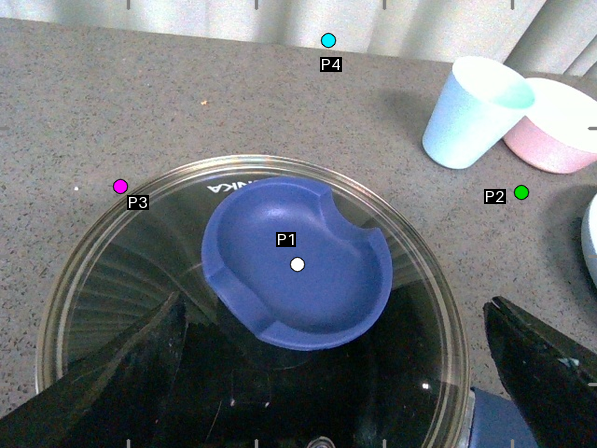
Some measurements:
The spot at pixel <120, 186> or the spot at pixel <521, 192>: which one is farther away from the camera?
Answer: the spot at pixel <521, 192>
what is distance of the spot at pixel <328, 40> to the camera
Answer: 45.4 centimetres
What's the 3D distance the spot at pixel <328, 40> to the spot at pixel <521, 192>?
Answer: 28.1 centimetres
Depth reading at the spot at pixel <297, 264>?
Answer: 12.1 centimetres
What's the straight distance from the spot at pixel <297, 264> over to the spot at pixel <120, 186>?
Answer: 21.0 centimetres
